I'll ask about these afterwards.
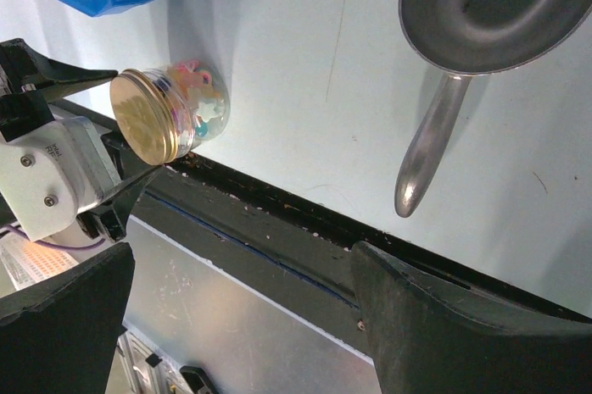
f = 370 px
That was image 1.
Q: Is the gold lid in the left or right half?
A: left
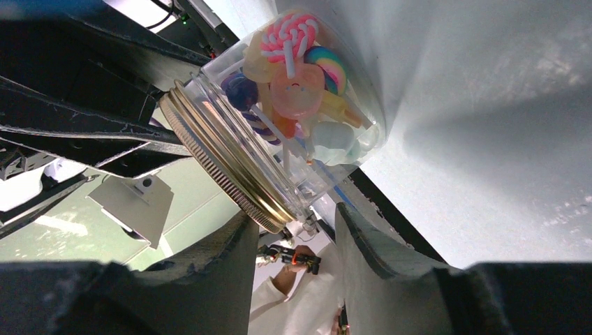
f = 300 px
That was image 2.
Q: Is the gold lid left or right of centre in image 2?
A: left
